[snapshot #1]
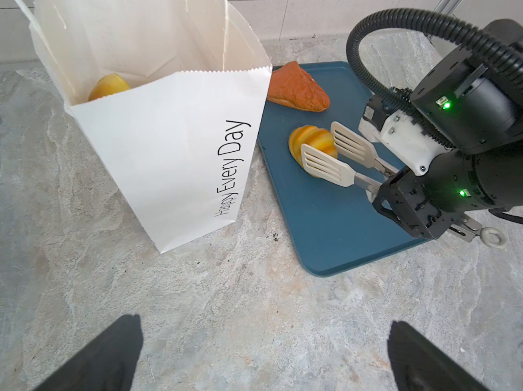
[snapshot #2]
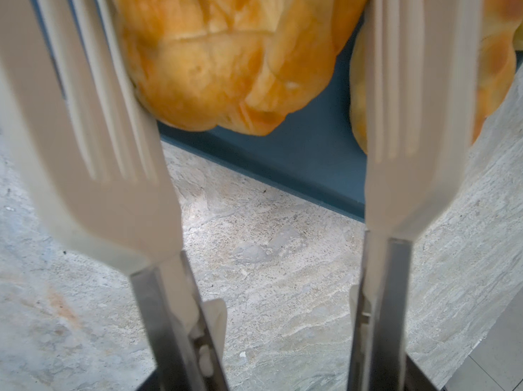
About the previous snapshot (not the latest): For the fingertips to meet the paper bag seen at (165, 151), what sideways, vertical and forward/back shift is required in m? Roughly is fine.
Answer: left by 0.07; up by 0.02; forward by 0.11
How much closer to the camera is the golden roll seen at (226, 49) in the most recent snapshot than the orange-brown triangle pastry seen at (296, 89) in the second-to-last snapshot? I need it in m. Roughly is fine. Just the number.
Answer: 0.41
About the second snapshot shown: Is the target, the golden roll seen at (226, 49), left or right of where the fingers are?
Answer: left
